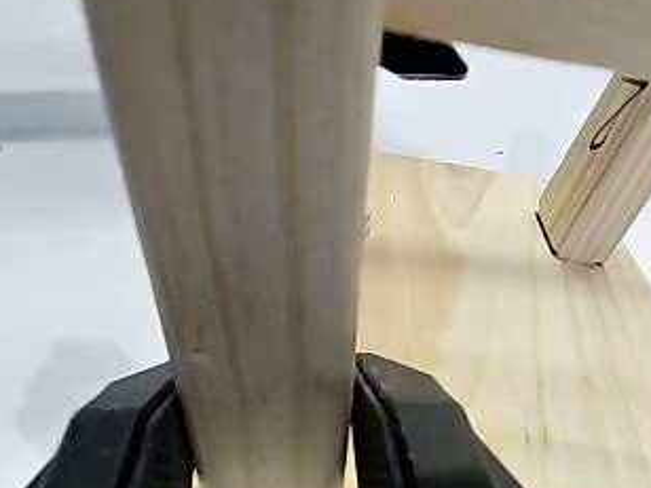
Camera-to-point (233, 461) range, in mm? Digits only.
90
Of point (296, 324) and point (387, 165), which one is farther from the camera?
point (387, 165)
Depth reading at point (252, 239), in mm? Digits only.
67
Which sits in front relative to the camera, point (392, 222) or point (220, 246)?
point (220, 246)
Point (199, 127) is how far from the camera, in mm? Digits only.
61
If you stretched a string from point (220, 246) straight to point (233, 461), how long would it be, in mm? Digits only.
39
